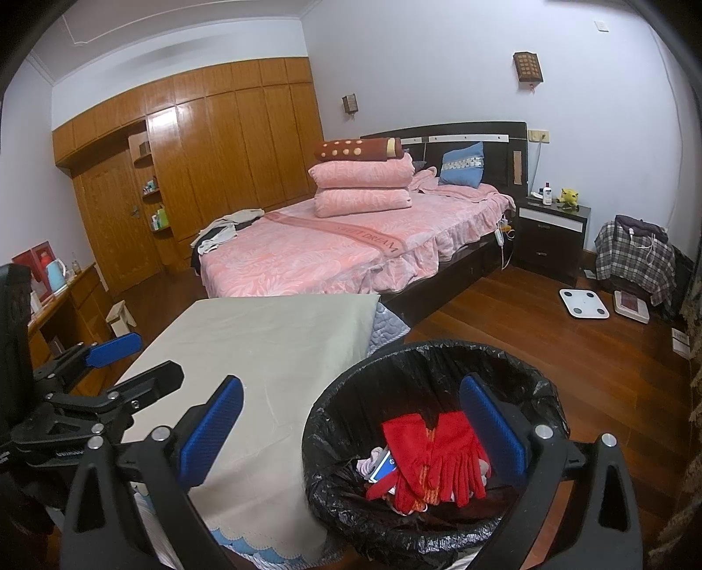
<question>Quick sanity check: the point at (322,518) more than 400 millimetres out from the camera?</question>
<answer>No.</answer>
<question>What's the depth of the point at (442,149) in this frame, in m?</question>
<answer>The point at (442,149) sits 1.994 metres from the camera.</answer>
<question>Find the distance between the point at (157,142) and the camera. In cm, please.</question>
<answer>The point at (157,142) is at a depth of 211.5 centimetres.</answer>
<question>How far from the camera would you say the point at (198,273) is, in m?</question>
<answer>Seen from the camera, the point at (198,273) lies at a depth of 2.014 metres.</answer>
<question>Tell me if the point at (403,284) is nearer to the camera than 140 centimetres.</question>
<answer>Yes.</answer>
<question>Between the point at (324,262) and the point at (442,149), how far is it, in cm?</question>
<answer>Taking depth into account, the point at (442,149) and the point at (324,262) are 177.4 centimetres apart.</answer>
